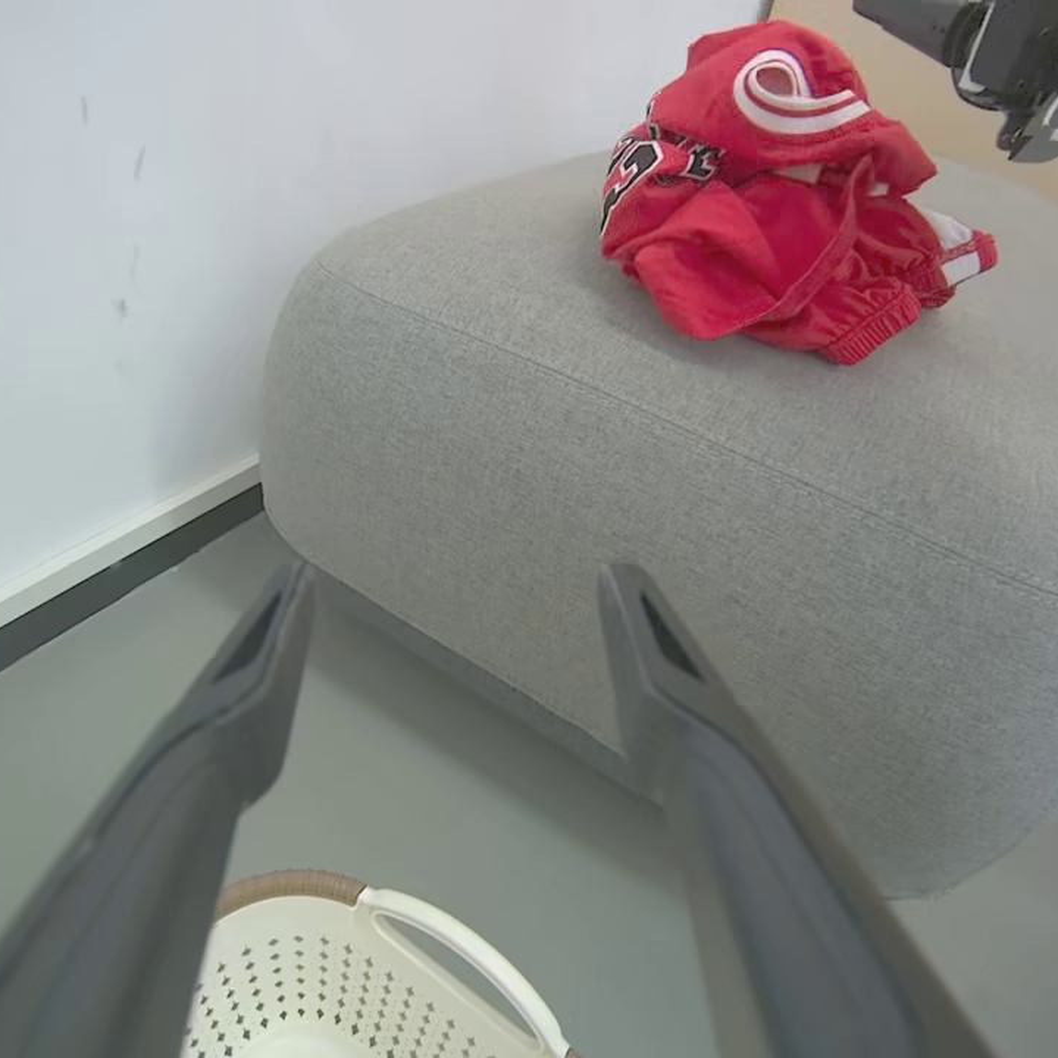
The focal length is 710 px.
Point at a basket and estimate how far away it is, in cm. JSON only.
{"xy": [394, 941], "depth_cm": 34.3}
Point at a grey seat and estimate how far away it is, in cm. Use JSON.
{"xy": [685, 469], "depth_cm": 36.7}
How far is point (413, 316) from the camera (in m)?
0.422
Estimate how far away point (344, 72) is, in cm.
56.4
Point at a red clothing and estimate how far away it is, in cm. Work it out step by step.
Position in the image: (773, 193)
Endpoints: (656, 308), (888, 118)
Size in the image = √((888 - 656)² + (308 - 118)²) = 300 px
Actual size ≈ 15.6 cm
Distance from the camera = focal length · actual size / size in the image = 710 · 15.6 / 300 = 36.9 cm
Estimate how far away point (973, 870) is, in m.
0.385
